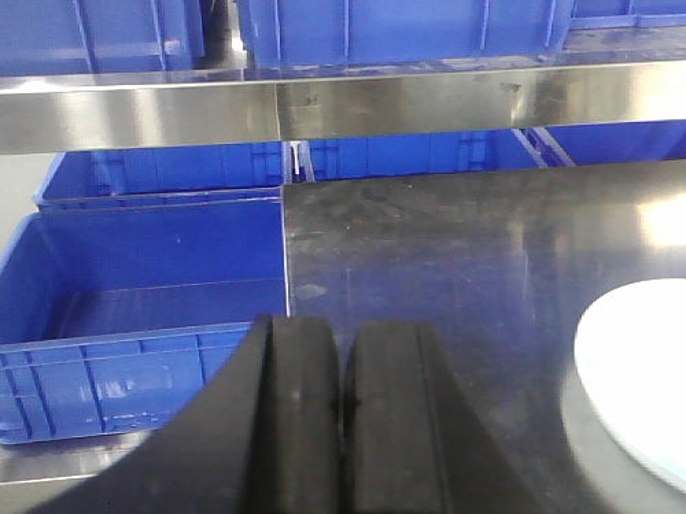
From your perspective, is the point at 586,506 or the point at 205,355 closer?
the point at 586,506

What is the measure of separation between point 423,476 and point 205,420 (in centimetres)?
2.7

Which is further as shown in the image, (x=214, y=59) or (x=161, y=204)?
(x=161, y=204)

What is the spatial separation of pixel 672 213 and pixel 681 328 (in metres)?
0.160

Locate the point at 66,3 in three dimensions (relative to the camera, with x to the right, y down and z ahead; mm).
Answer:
(-241, -221, 574)

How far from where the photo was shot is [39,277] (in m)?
1.068

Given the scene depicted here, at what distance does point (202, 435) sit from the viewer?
0.081 meters

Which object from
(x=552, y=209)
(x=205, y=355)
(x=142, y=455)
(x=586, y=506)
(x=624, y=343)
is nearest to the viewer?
(x=142, y=455)

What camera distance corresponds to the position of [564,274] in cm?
51.9

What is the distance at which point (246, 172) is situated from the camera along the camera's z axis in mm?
1457

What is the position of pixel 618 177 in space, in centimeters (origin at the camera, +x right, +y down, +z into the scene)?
(25.9, -7.6, 64.4)

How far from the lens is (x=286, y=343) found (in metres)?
0.107

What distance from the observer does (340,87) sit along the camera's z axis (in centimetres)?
59.2

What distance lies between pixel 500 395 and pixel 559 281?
132 mm

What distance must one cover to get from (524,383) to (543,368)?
0.020m

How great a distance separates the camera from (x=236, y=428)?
0.082 metres

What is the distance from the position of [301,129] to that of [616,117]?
0.296 meters

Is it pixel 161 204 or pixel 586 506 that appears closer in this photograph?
pixel 586 506

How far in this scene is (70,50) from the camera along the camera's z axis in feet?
1.958

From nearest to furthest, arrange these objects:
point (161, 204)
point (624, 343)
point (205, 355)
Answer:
point (624, 343)
point (205, 355)
point (161, 204)

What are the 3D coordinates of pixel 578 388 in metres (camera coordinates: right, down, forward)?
(0.143, 0.080, 0.425)

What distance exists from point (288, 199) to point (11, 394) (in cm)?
49.7

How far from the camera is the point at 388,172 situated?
4.380 ft
